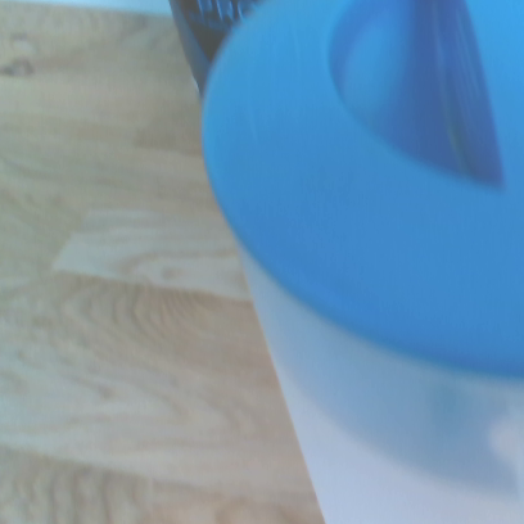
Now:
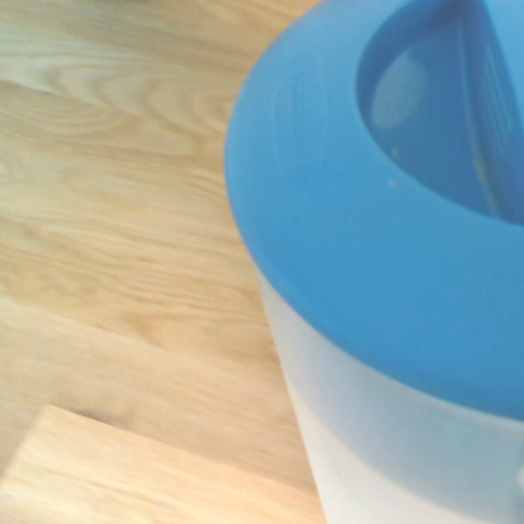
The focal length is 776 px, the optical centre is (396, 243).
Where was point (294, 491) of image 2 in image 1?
out of view
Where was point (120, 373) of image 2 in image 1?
out of view
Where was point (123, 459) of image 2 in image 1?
out of view
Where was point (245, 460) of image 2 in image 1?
out of view
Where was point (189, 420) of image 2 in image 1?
out of view
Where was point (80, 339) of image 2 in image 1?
out of view
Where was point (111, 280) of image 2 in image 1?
out of view
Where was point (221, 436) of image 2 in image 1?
out of view
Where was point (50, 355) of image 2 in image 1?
out of view
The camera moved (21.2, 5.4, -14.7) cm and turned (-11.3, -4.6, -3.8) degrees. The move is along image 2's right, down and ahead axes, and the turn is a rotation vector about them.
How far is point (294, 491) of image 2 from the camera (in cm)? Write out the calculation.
In image 1: out of view, so can't triangulate
Depth ≈ 41.7 cm
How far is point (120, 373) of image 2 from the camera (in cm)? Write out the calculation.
In image 1: out of view, so can't triangulate
Depth ≈ 45.5 cm
